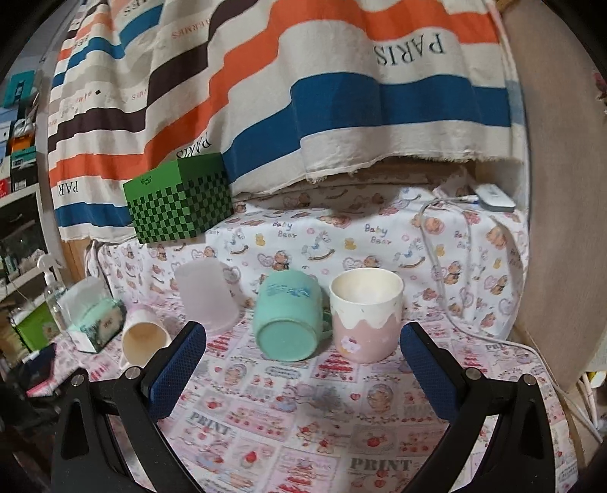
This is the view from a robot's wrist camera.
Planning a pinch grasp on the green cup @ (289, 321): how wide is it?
approximately 83 mm
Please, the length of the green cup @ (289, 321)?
approximately 117 mm
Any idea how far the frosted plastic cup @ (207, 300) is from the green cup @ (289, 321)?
approximately 171 mm
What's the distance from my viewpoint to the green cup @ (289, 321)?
approximately 242 mm
